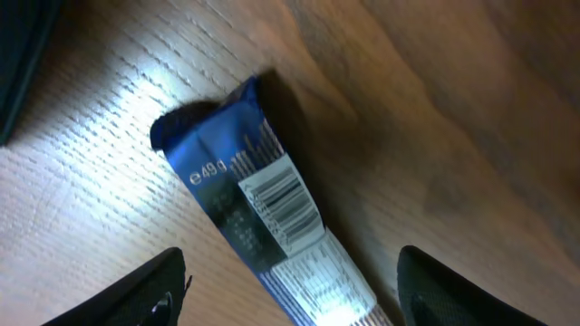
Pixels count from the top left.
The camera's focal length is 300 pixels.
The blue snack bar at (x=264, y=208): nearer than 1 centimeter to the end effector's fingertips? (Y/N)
N
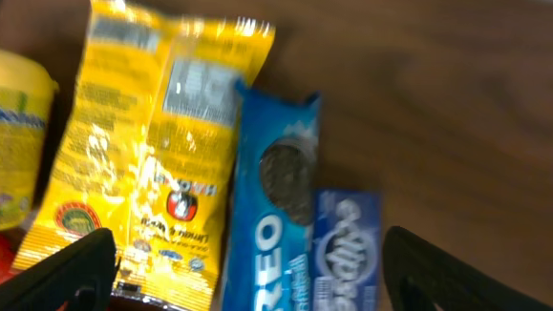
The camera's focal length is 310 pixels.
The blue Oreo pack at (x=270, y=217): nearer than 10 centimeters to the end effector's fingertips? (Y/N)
Y
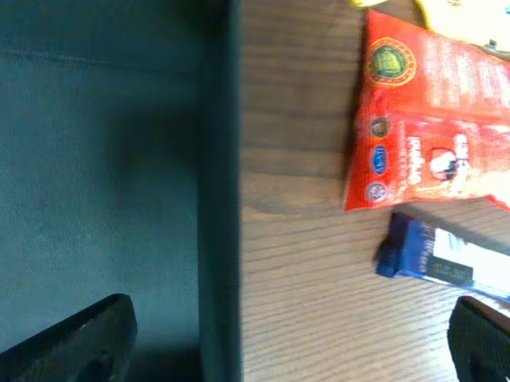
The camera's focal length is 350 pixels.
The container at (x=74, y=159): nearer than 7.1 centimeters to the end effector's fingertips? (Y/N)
N
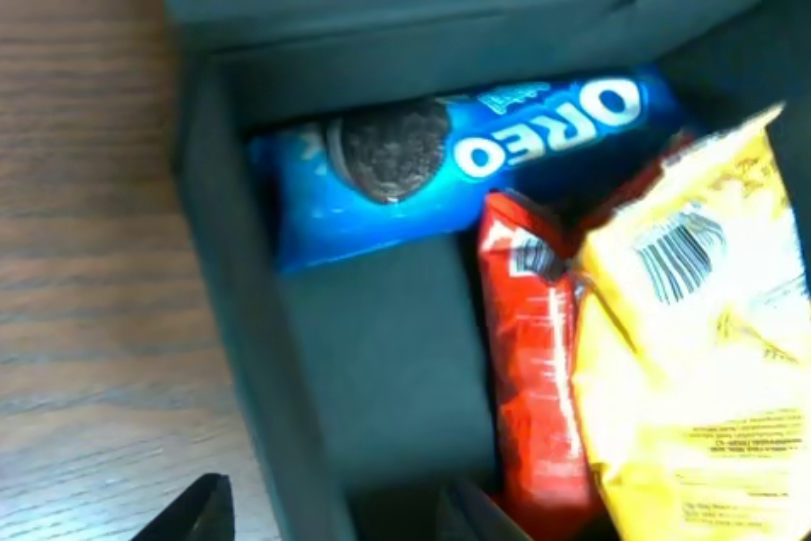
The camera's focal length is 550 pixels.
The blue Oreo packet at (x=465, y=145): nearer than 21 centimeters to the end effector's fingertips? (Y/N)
Y
